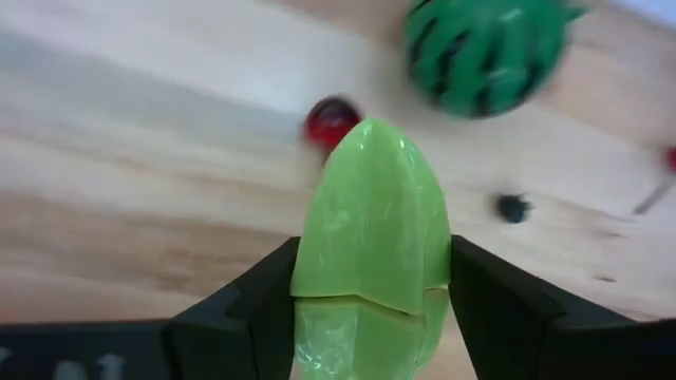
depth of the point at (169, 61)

About 0.140 m from the camera.

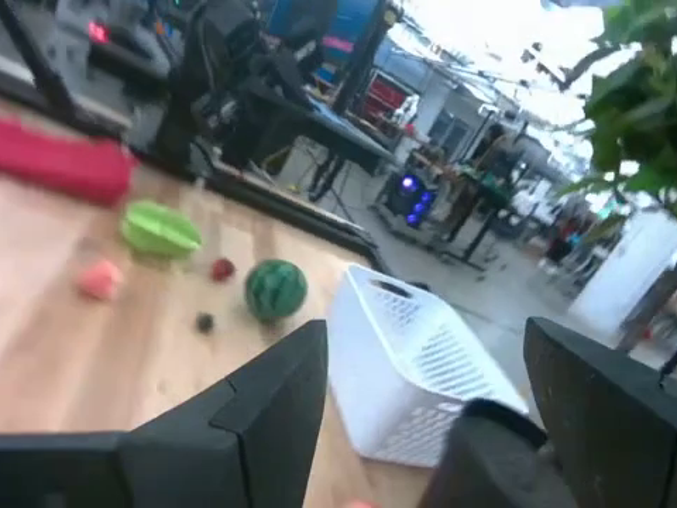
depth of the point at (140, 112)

About 0.808 m from the camera.

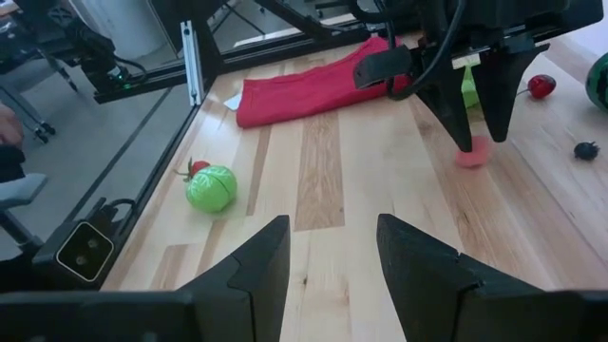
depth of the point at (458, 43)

About 0.236 m from the camera.

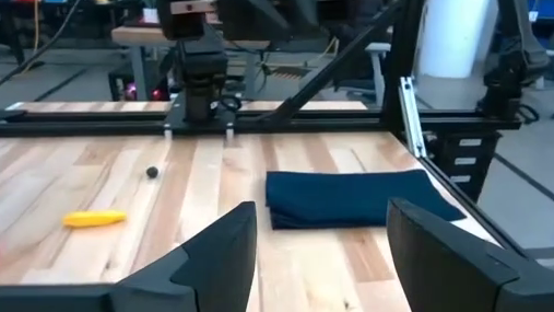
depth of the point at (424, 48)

About 4.275 m from the camera.

